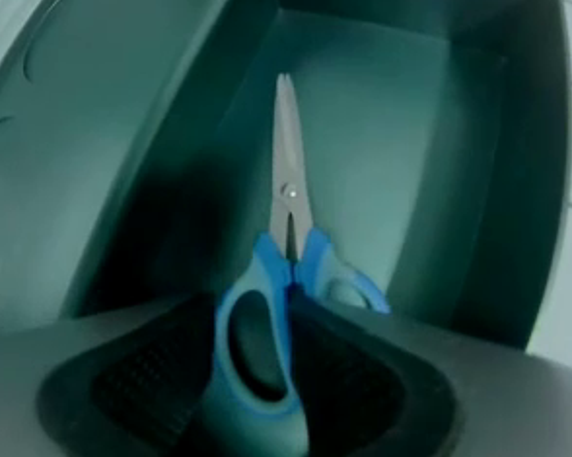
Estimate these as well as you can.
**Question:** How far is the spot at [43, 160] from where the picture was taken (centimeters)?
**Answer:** 9.5

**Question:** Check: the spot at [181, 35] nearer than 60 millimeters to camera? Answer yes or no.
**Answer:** no

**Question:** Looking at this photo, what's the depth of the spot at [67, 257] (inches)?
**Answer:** 3.4

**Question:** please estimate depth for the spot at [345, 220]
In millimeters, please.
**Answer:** 134

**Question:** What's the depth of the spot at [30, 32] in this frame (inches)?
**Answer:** 4.3

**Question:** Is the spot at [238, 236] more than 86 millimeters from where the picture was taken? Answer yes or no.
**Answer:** yes

